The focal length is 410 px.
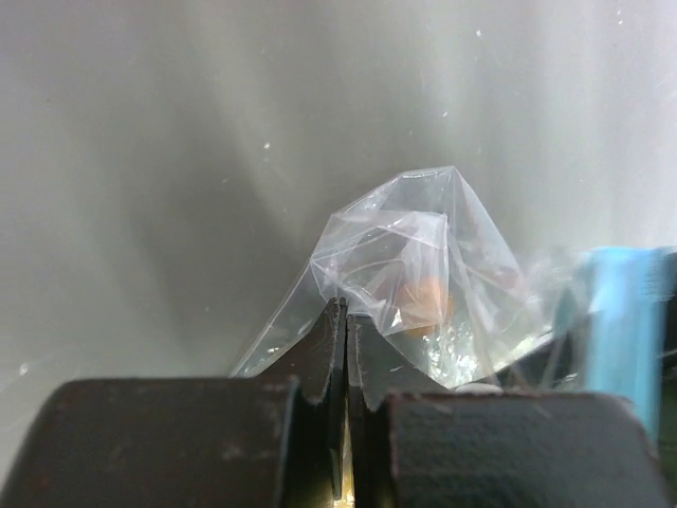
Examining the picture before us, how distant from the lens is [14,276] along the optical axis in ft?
0.321

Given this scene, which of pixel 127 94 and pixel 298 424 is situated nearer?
pixel 298 424

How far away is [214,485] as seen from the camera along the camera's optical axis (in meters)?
0.029

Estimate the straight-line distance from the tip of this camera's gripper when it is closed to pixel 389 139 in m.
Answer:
0.063

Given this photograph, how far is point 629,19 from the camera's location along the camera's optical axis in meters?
0.219

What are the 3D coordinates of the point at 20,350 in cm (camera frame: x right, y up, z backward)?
(-8.1, -2.4, -10.2)

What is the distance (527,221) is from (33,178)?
7.97 inches

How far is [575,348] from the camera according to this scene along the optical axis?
129 millimetres

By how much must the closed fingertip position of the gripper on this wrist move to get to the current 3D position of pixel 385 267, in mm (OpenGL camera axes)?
(15, 14, -11)

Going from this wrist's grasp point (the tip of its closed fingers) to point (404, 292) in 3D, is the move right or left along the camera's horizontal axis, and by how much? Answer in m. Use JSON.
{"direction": "right", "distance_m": 0.023}

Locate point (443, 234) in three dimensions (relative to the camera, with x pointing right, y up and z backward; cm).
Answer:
(4.2, 0.8, -17.2)

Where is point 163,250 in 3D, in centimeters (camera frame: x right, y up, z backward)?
(-5.1, 0.1, -11.6)

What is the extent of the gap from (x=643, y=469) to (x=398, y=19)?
0.146 meters

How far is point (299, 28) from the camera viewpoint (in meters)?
0.122

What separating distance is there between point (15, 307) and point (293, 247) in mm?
76

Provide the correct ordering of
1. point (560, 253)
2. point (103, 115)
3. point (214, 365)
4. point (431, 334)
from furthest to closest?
point (560, 253) → point (431, 334) → point (214, 365) → point (103, 115)

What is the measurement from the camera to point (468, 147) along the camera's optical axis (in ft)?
0.571

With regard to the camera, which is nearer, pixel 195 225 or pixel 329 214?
pixel 195 225

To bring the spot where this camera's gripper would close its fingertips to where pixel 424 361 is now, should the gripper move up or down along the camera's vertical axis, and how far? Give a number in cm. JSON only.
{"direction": "down", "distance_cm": 2.9}

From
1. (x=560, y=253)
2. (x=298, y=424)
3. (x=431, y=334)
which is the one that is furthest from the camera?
(x=560, y=253)

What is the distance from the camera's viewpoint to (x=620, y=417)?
33mm

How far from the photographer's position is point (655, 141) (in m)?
0.270

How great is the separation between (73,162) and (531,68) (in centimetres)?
18.3

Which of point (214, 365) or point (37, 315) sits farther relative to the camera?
point (214, 365)

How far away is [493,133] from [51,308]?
0.173 metres

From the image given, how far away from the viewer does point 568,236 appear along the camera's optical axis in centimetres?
23.7

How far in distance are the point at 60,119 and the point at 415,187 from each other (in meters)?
0.116
